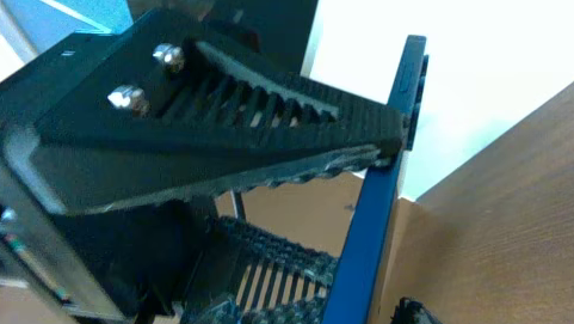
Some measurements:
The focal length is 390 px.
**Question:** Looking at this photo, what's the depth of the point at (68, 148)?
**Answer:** ~70 mm

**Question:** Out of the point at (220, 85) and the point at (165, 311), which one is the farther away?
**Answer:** The point at (165, 311)

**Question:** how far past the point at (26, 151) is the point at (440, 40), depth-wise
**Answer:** ~476 mm

